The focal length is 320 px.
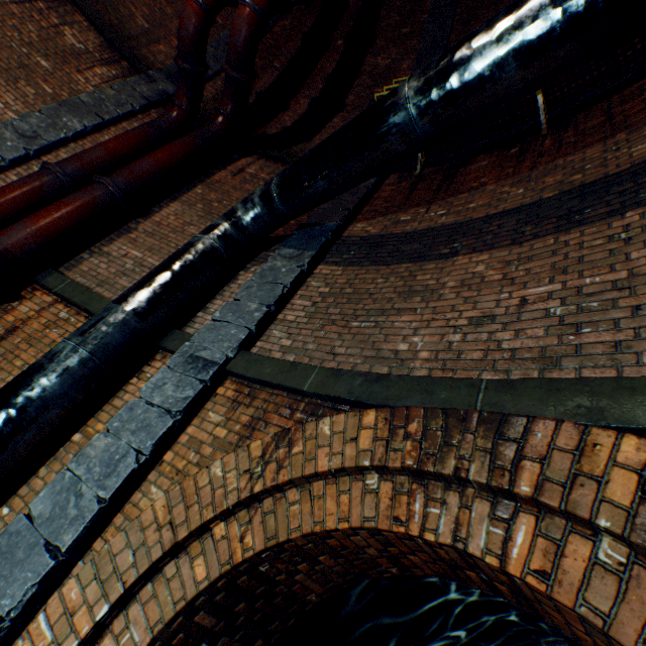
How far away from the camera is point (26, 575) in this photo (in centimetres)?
225

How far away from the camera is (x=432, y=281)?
3.30 m

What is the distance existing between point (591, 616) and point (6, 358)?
5.60 meters

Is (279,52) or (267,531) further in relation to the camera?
(279,52)

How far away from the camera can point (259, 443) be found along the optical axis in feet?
8.10

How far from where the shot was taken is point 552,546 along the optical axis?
1.34 metres

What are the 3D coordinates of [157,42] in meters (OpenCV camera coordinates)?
(-3.98, -6.76, 7.80)

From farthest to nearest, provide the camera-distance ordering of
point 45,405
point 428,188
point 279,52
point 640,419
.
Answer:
point 279,52 → point 428,188 → point 45,405 → point 640,419

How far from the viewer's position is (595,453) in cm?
136

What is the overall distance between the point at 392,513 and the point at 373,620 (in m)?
3.23

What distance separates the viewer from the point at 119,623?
2.03 m

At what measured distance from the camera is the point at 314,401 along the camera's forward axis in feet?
9.09

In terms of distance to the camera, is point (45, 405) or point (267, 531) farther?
point (45, 405)

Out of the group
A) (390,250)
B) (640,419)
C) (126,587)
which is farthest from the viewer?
(390,250)

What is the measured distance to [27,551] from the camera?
2367 millimetres

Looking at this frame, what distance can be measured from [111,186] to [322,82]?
6584mm

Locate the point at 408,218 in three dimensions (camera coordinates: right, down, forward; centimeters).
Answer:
(123, -150, 465)

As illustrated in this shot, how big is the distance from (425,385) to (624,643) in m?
1.34

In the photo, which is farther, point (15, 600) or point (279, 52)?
point (279, 52)

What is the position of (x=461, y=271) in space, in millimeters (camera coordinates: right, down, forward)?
(1363, -510, 3172)

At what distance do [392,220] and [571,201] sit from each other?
223 cm

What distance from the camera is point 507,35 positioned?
7.47 feet

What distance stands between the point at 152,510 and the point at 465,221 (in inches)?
166
